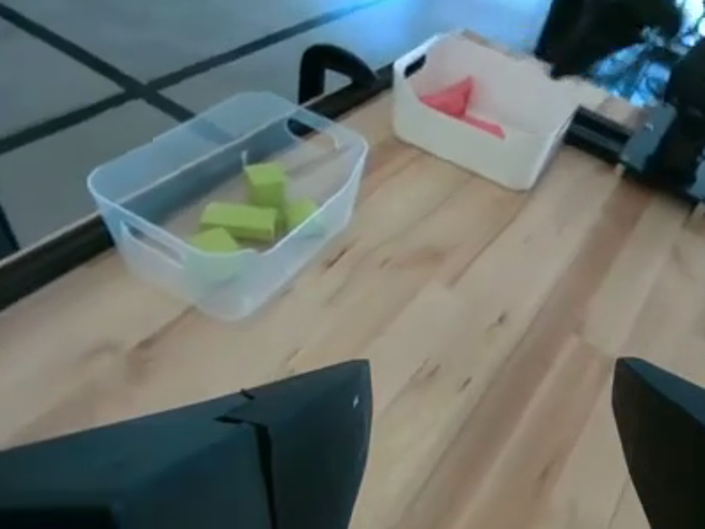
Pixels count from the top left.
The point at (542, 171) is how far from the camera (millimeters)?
655 millimeters
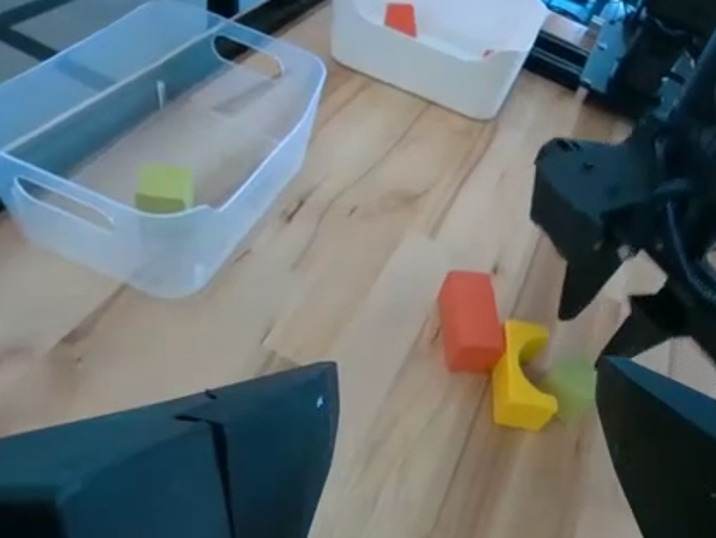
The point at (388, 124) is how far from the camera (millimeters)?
515 millimeters
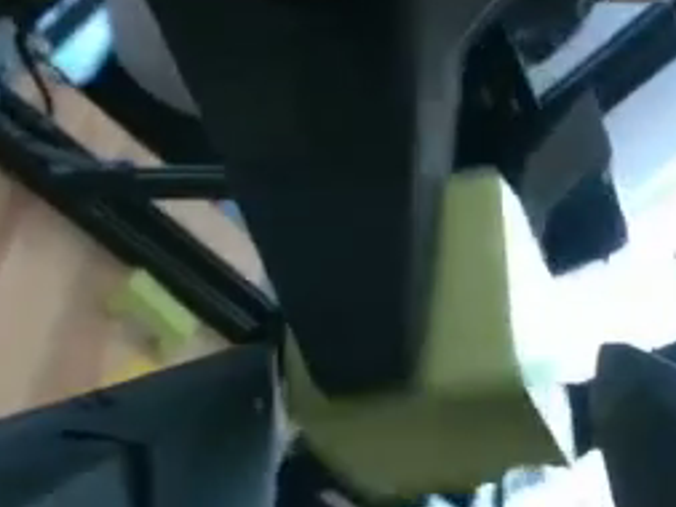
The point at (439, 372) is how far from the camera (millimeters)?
102 millimeters
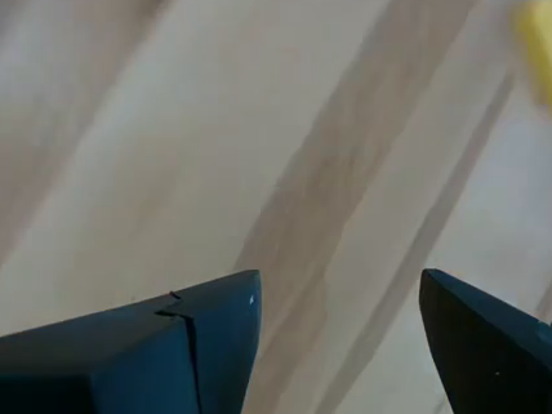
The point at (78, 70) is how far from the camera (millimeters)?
188 millimeters
